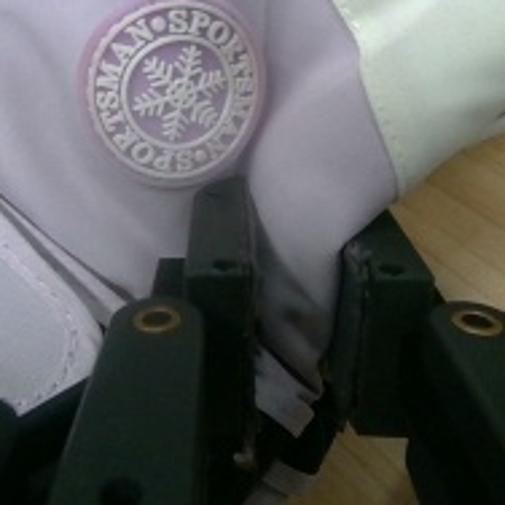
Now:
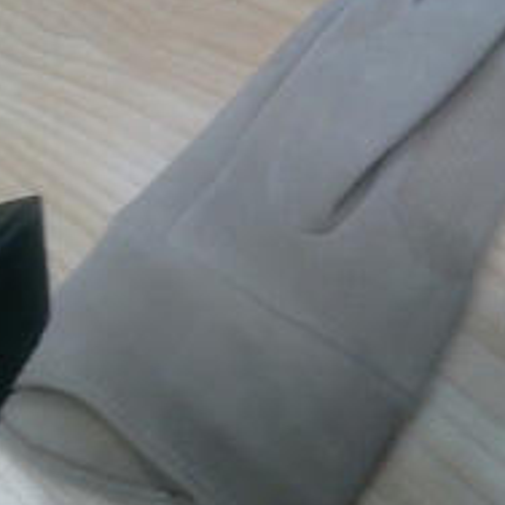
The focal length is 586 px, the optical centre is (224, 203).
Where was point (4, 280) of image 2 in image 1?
on the gripper
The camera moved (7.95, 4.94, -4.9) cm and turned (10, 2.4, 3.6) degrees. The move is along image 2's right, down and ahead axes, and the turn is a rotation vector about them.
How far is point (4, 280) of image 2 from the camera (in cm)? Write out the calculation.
Same point in image 1: it moves with the camera, so can't triangulate
Depth by eye: about 7.7 cm
